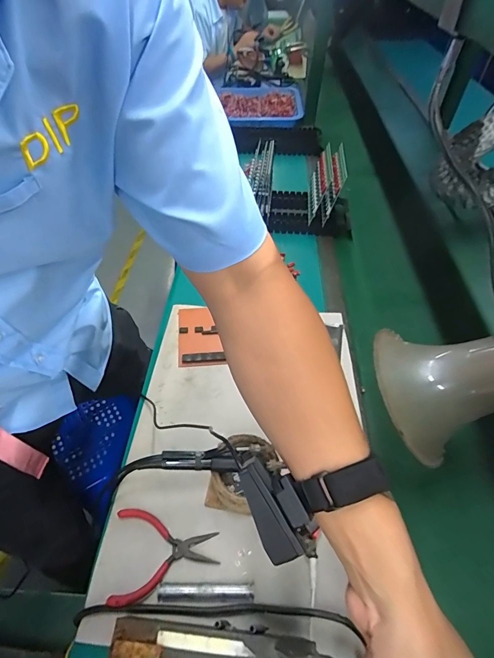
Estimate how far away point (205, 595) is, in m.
0.387
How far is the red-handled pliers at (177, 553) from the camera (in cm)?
42.1
